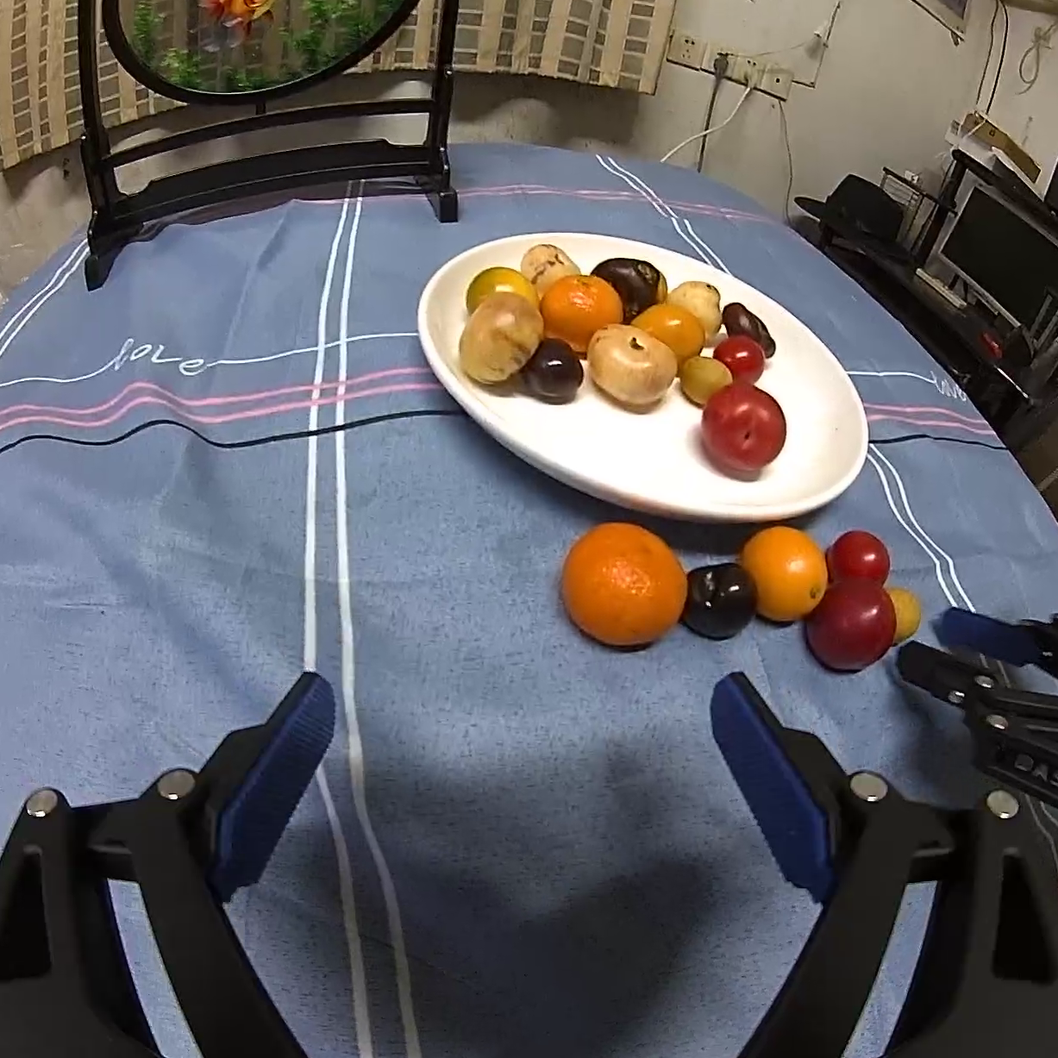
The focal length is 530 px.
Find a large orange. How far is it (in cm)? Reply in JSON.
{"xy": [622, 582], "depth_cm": 17.0}
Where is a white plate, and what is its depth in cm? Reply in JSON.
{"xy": [806, 468], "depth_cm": 24.5}
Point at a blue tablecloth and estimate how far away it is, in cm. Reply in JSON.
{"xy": [177, 546], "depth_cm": 17.6}
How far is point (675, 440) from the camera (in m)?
0.25
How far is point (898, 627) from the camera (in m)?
0.19
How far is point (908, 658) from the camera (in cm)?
17.6
